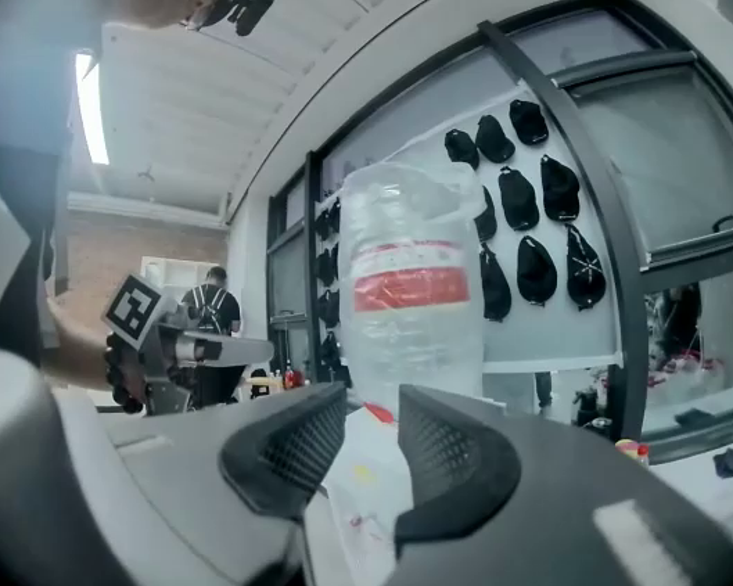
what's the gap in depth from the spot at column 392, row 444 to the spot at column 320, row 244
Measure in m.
Approx. 1.283m.
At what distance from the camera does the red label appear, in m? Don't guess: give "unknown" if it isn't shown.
Approx. 0.302m.
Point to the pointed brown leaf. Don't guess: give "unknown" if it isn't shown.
unknown
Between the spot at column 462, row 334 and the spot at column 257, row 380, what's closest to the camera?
The spot at column 462, row 334.
